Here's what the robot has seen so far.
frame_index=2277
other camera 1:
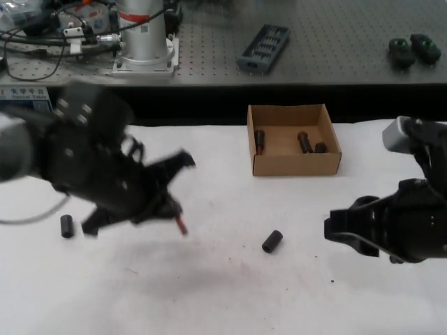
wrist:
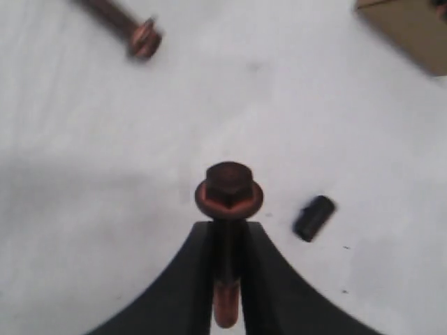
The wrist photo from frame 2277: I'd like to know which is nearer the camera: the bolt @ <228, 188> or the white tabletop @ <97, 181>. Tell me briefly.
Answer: the bolt
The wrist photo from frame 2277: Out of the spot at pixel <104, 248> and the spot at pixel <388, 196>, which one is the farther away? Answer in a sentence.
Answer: The spot at pixel <388, 196> sits farther back.
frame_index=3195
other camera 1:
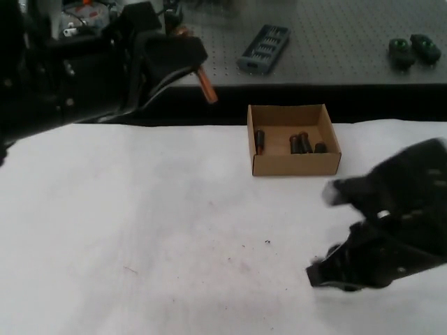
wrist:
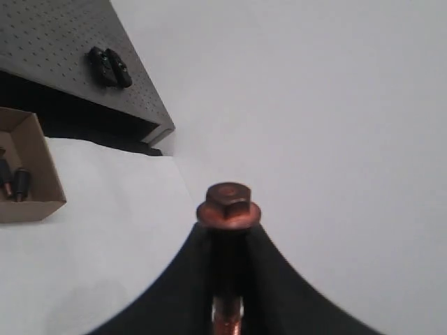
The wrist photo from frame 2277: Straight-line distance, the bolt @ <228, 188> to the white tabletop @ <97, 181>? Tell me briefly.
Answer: Best guess: 0.093 metres.
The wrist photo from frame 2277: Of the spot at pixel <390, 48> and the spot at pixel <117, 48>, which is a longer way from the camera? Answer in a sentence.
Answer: I think the spot at pixel <390, 48>.
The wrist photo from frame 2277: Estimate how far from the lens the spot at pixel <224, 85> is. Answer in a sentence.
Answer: The depth is 0.188 metres.
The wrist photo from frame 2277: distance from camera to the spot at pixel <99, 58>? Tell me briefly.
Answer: 0.151 metres, roughly.
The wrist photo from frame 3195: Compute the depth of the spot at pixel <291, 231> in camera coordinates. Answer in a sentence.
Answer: That's 0.753 metres.
